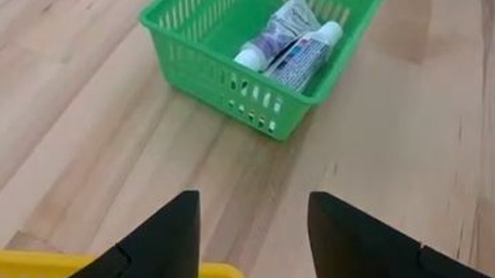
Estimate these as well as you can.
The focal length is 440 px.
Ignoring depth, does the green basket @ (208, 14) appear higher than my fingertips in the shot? Yes.
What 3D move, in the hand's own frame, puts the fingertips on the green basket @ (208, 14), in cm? It's 1.7 cm left, 3.2 cm up and 22.1 cm forward.
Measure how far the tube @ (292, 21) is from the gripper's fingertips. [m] About 0.233 m straight-line.
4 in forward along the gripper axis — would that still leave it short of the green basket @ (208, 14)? yes
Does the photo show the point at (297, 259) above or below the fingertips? In the photo, the point at (297, 259) is below the fingertips.
